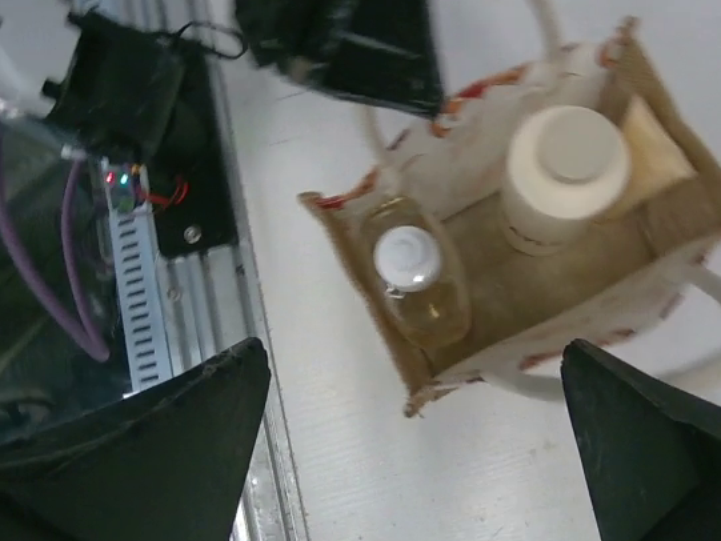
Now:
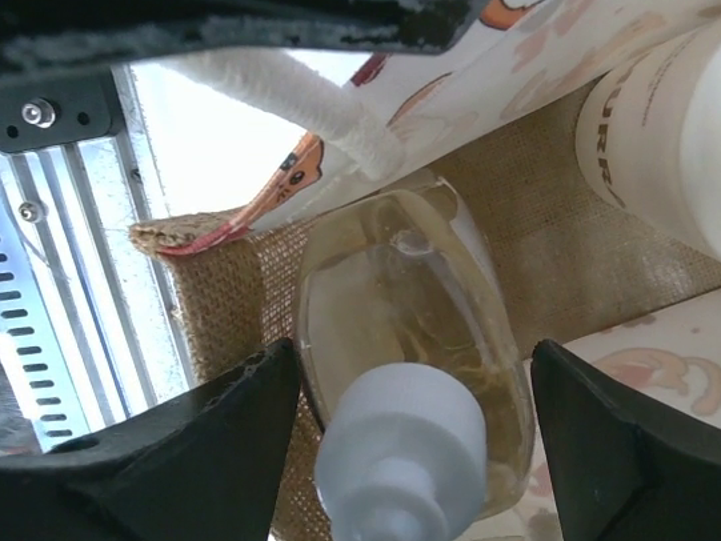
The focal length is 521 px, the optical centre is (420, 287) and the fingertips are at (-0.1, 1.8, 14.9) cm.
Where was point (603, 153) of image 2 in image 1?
[509, 223]
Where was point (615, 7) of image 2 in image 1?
[491, 141]
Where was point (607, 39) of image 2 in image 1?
[493, 160]
